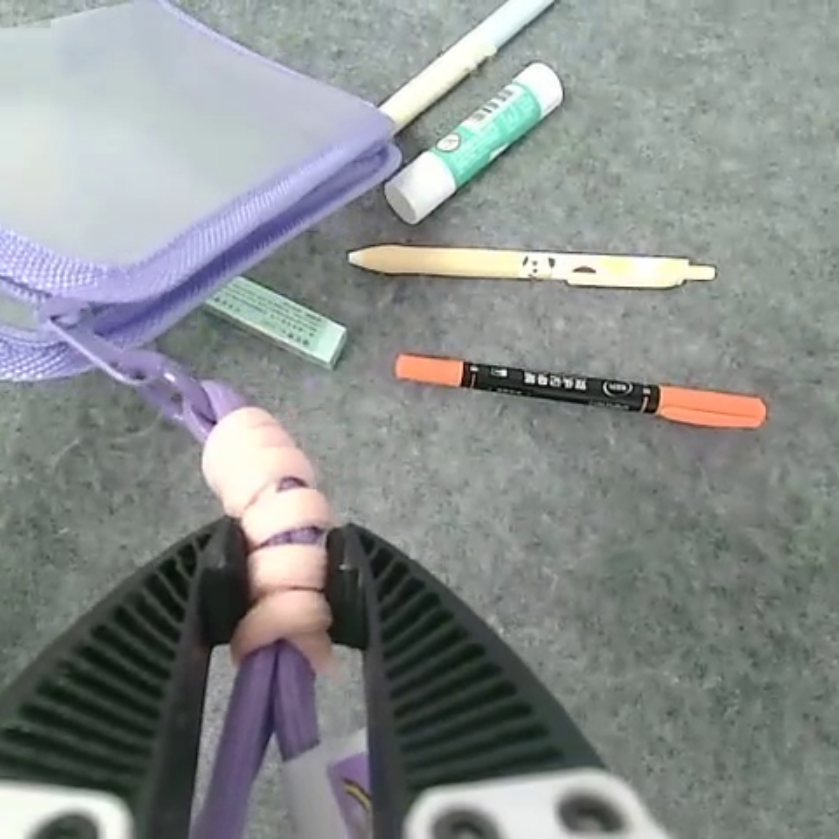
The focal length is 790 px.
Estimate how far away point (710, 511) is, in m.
0.306
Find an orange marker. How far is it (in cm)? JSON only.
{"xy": [579, 388], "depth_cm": 30.8}
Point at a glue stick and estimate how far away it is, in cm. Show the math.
Location: (479, 137)
Edge pixels: (393, 210), (557, 76)
Span in the image = √((557 − 393)² + (210 − 76)²) = 212 px
Real span ≈ 9.3 cm
Distance = focal length × real span / span in the image = 790 × 9.3 / 212 = 34.7 cm
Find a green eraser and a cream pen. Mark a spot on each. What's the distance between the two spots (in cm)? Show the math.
Green eraser: at (278, 320), depth ≈ 30.7 cm
Cream pen: at (532, 266), depth ≈ 32.3 cm
Difference across the image ≈ 10.5 cm
Depth difference = 32.3 − 30.7 = 1.6 cm
Total distance = √(difference across the image² + depth difference²) = √(10.5² + 1.6²) = 10.6 cm
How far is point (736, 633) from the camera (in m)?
0.294
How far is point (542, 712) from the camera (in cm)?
8.8
